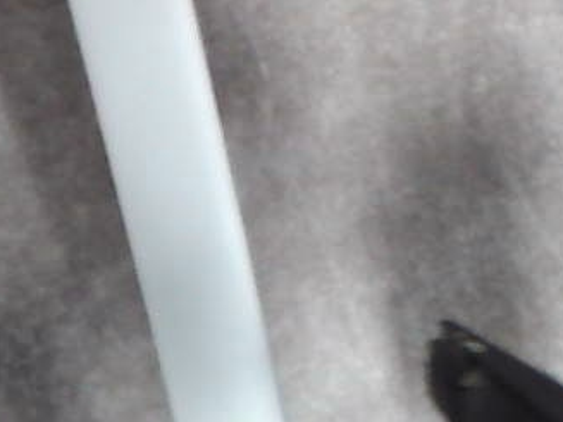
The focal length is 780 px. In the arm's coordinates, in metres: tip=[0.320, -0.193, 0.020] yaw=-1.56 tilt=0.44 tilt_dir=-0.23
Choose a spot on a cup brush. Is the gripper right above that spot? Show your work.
Cup brush: at (166, 192)
Spot straight below the gripper: (214, 350)
Gap right in the image: about -0.009 m
Gap up in the image: about 0.025 m
Image right, in the arm's axes = (cos(yaw), sin(yaw)) = (cos(-1.56), sin(-1.56)) = (0.011, -1.000)
Image up, in the arm's axes = (-sin(yaw), cos(yaw)) = (1.000, 0.011)
Move = gap right * image right + gap up * image up = -0.009 * (0.011, -1.000) + 0.025 * (1.000, 0.011) = (0.025, 0.009) m
Target = tip + move = (0.320, -0.193) + (0.025, 0.009) = (0.345, -0.184) m
Distance to move = sqrt(0.025^2 + 0.009^2) = 0.027 m
Lined up (within 0.02 m)? 0.027 >= 0.02, so no
